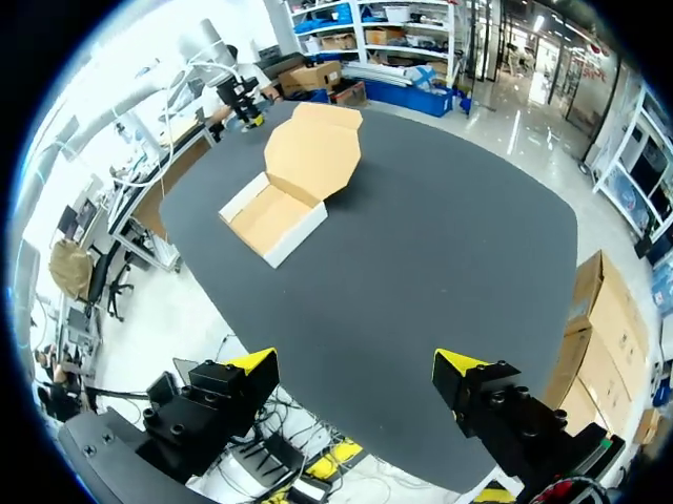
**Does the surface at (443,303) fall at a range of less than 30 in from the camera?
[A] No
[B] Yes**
B

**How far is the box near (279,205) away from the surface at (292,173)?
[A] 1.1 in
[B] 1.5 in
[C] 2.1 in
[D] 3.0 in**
D

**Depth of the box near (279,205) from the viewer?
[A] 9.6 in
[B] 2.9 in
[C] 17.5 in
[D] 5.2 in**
C

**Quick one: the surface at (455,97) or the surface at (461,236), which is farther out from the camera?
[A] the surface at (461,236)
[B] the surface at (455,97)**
B

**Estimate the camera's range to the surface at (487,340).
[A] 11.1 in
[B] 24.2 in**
A

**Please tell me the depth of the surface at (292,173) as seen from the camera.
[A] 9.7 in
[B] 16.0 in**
B

